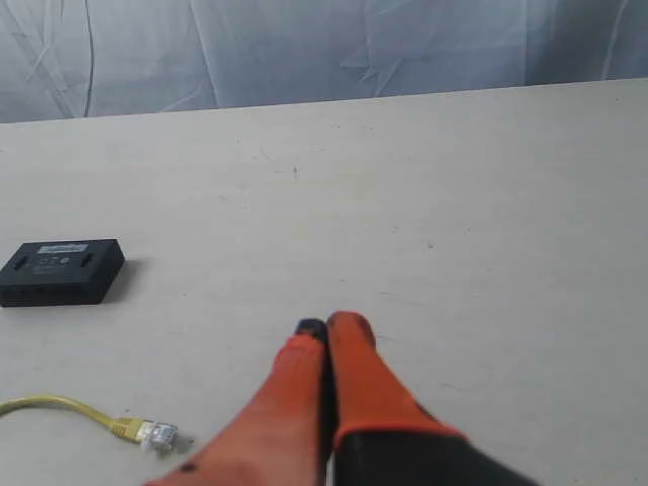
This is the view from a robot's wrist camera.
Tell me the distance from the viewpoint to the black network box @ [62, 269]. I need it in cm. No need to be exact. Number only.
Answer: 39
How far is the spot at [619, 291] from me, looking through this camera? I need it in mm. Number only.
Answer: 356
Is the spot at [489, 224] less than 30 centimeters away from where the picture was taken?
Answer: No.
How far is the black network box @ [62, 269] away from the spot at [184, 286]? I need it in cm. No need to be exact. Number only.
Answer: 9
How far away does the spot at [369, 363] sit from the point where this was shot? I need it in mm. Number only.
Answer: 94
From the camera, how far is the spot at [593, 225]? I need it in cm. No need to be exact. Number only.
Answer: 42
